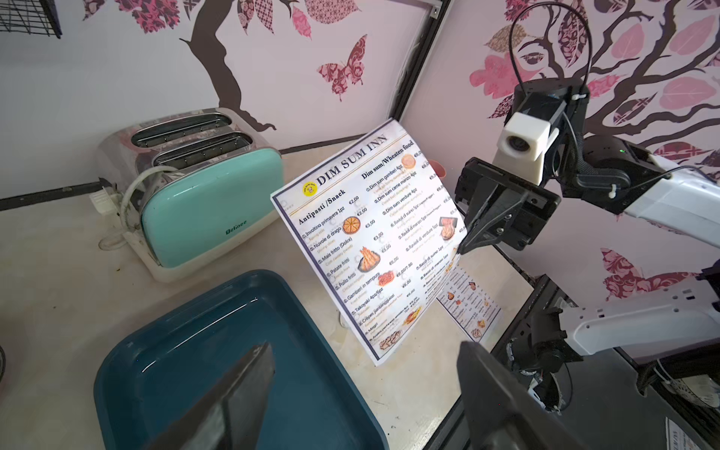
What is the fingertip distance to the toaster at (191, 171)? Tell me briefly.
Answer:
The toaster at (191, 171) sits 15.6 inches from the gripper's fingertips.
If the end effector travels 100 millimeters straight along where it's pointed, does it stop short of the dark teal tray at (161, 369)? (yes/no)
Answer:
yes
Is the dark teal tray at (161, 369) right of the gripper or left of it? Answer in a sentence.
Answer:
To line up with the dark teal tray at (161, 369), the gripper must shift left.
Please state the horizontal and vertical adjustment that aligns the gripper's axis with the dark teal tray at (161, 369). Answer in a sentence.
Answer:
It's 11.7 inches left and 10.6 inches down in the gripper's frame.
